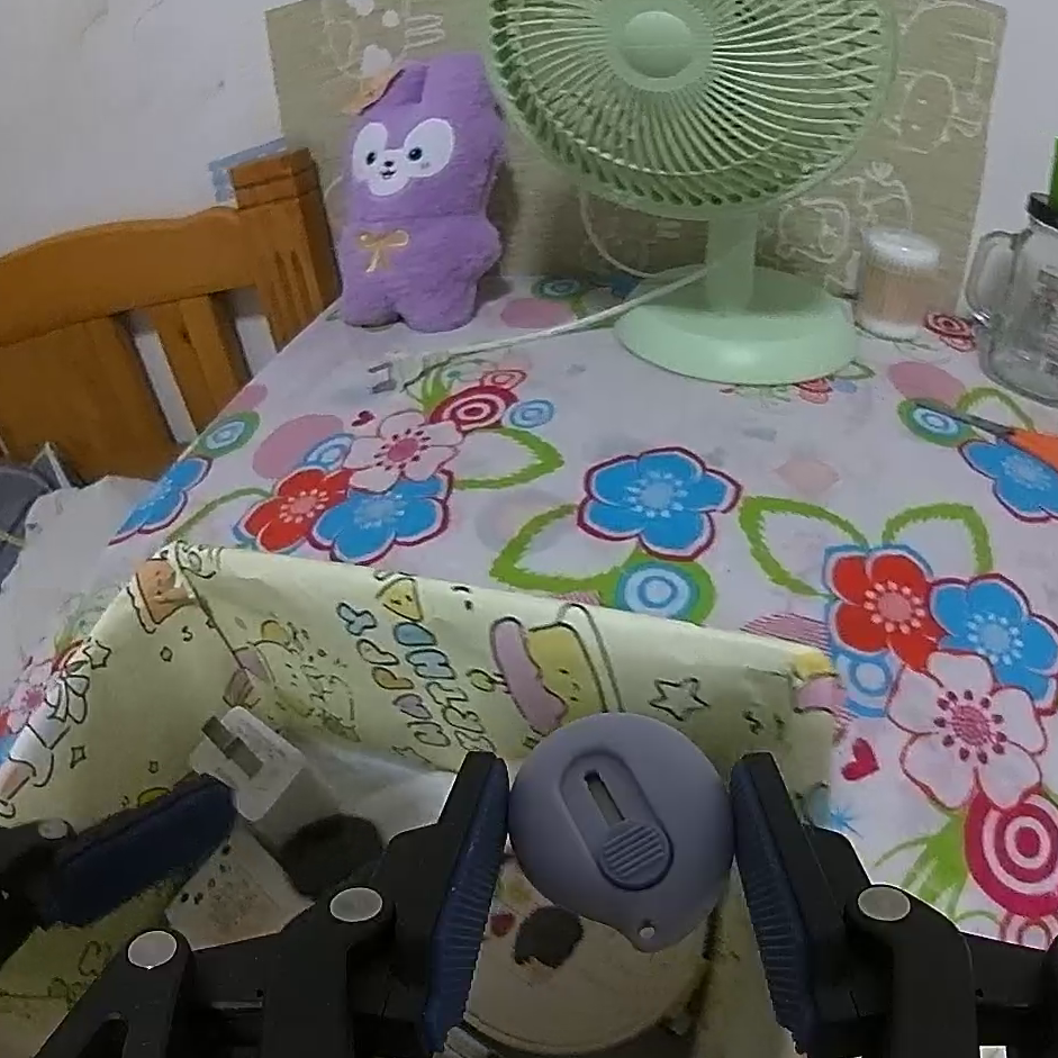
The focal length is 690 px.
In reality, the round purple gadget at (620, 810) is 4.1 centimetres wide.
